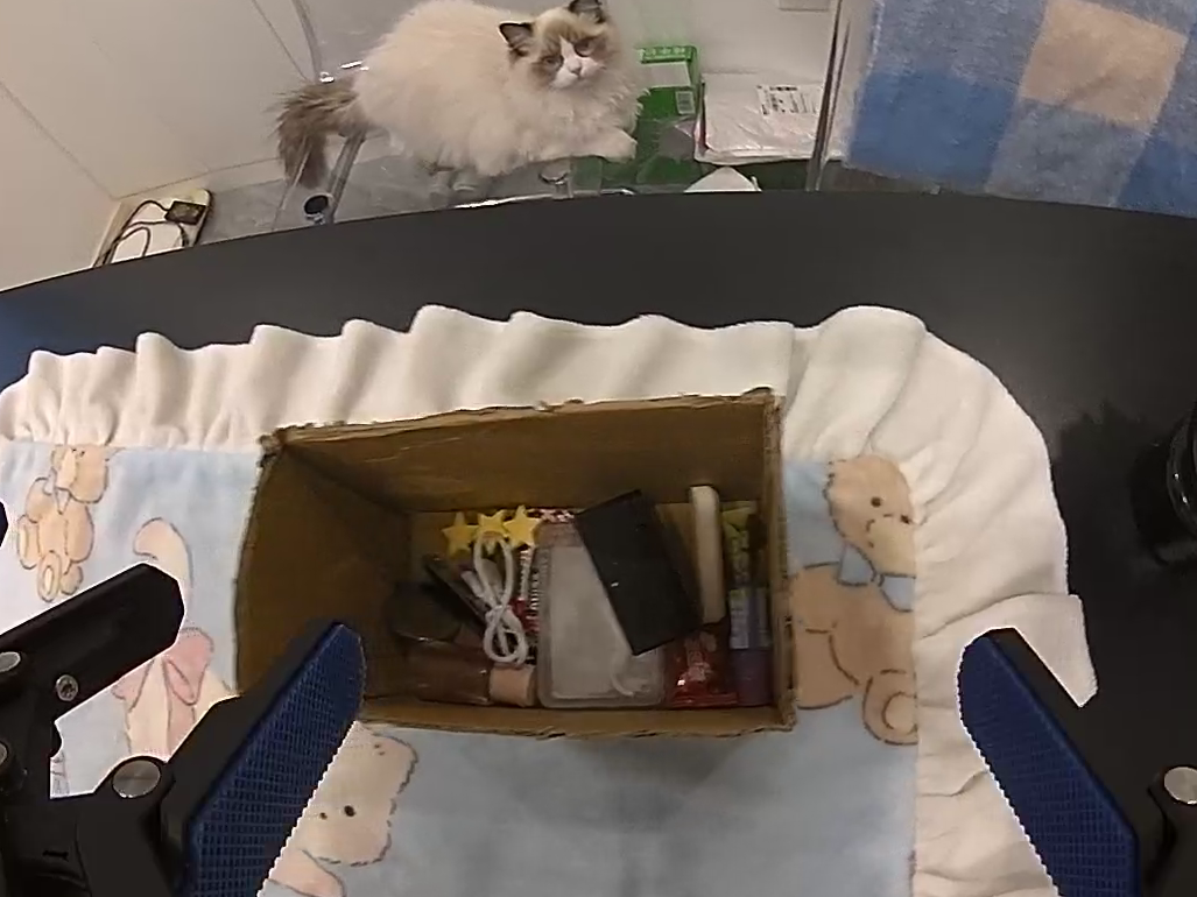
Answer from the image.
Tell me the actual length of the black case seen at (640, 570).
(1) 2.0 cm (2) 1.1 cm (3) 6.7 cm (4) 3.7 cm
3
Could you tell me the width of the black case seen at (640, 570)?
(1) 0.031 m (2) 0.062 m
1
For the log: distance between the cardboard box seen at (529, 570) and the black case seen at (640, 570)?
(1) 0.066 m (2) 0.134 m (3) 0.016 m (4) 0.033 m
1
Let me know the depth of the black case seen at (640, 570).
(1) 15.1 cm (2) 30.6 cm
2
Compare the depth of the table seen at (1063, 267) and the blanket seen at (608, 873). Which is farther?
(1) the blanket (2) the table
2
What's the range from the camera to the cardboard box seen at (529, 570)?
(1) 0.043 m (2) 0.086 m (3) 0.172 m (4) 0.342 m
4
